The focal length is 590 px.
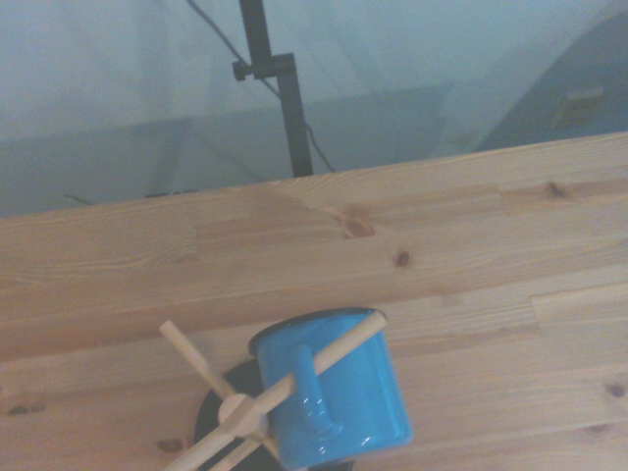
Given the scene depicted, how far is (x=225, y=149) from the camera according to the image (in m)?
1.165

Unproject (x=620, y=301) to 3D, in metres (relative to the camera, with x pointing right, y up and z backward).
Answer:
(0.326, -0.062, -0.632)

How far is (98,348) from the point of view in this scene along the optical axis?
0.623 metres

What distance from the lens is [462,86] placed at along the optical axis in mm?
1080

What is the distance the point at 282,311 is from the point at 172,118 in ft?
1.802

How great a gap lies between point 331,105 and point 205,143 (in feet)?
0.830

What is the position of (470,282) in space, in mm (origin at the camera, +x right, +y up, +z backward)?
(172, -43, -642)

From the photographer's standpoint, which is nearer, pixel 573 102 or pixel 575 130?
pixel 573 102

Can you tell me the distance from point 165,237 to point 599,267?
475 mm

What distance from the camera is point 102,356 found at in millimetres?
620

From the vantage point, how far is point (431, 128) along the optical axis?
1.195 m

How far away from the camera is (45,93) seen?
93.8cm

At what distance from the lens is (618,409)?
59.2 centimetres

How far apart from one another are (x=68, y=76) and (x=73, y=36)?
9.0 cm

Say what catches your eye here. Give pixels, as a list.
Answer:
- mug (337,396)

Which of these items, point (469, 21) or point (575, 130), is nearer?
point (469, 21)

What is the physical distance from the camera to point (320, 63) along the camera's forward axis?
95.6cm

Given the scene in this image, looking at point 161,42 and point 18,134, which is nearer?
point 161,42
